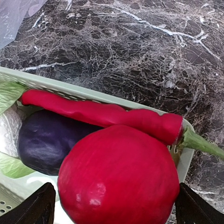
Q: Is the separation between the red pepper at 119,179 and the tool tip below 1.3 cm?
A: No.
